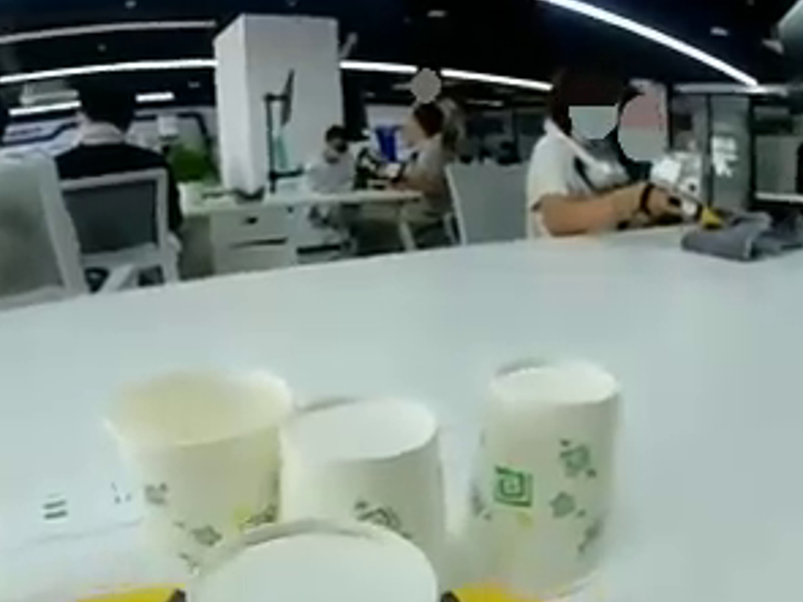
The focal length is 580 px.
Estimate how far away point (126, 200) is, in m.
1.839
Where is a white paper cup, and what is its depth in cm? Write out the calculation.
Location: (360, 456)
Edge pixels: (284, 480), (442, 480)
Apparent size = 442 - 284 = 158 px
Real size ≈ 5.0 cm
Distance from the camera = focal length × real size / apparent size = 580 × 5.0 / 158 = 18.4 cm
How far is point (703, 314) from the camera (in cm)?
59.1
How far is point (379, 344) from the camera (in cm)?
54.1
